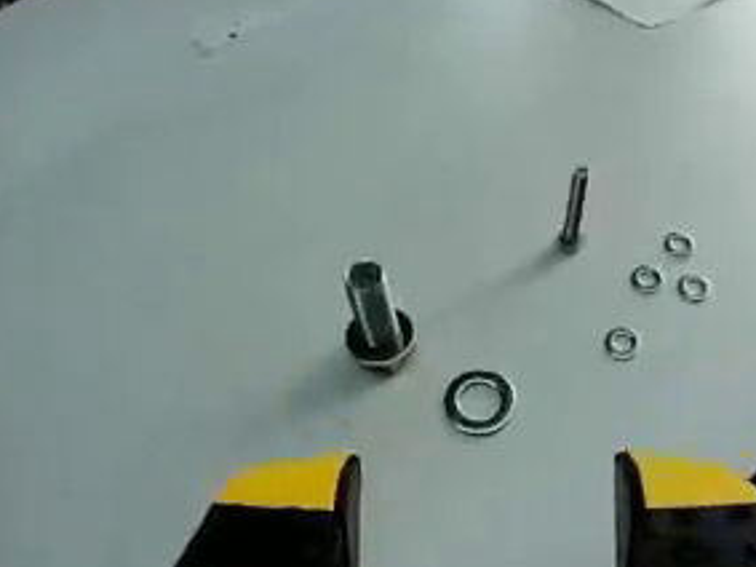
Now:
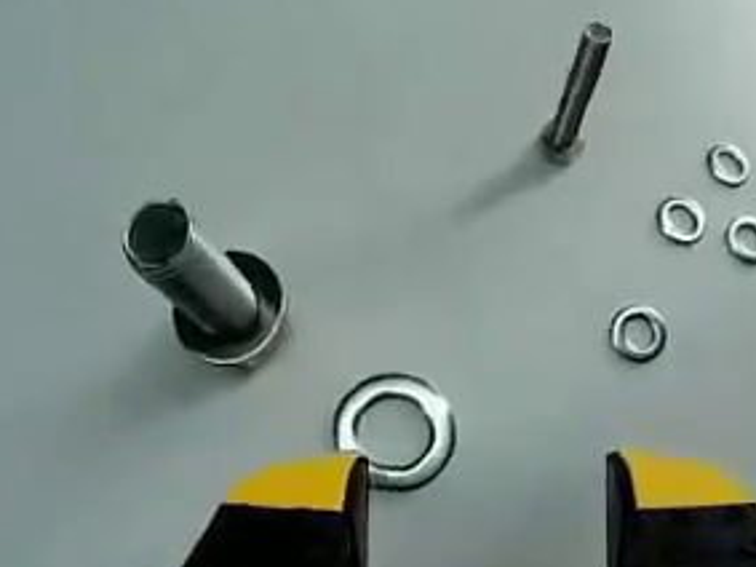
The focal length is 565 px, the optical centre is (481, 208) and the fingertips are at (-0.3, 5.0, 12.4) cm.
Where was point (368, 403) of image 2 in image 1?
[466, 387]
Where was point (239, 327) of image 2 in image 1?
[391, 341]
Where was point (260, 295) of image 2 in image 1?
[398, 325]
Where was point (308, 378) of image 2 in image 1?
[429, 376]
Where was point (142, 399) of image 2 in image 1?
[315, 397]
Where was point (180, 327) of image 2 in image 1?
[350, 342]
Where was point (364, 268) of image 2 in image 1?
[455, 316]
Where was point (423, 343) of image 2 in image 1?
[493, 355]
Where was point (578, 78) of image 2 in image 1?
[573, 202]
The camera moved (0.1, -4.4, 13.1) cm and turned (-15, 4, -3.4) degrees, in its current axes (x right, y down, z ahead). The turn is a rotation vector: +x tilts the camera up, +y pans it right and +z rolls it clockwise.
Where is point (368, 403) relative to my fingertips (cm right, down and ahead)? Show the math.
Match in image 1: (466, 387)
Lens distortion: small
With the camera's turn undone = (466, 387) rotated by (15, -4, 3.4) degrees = (422, 232)
Shift in y = 232 - 403 = -171 px
Pixels from centre = 232 - 208 = 24 px
Depth = (focal length * move down - pixels from centre * move ahead) / shift = (565 * (-4.4) - 24 * 13.1) / (-171) = (-2486 - 314.4) / (-171) = -2800.4 / (-171) = 16.4 cm
Right of the camera ≈ -3.5 cm
Down from the camera ≈ 6.0 cm
From the fingertips = (right, down, depth) - fingertips = (-3.5, 6.0, 16.4) - (-0.3, 5.0, 12.4) = (-3.2, 1.0, 4.0) cm
Between the fingers? no
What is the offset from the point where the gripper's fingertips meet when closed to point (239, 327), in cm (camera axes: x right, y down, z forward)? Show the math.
Match in image 1: (391, 341)
Lens distortion: large, but it has little effect on this depth
With the camera's turn undone = (391, 341) rotated by (15, -4, 3.4) degrees = (349, 185)
Shift in y = 185 - 327 = -142 px
Pixels from centre = 185 - 208 = -23 px
Depth = (focal length * move down - pixels from centre * move ahead) / shift = (565 * (-4.4) - (-23) * 13.1) / (-142) = (-2486 - (-301.3)) / (-142) = -2184.7 / (-142) = 15.4 cm
Right of the camera ≈ -7.2 cm
Down from the camera ≈ 3.5 cm
From the fingertips = (right, down, depth) - fingertips = (-7.2, 3.5, 15.4) - (-0.3, 5.0, 12.4) = (-6.9, -1.5, 3.0) cm
Between the fingers? no
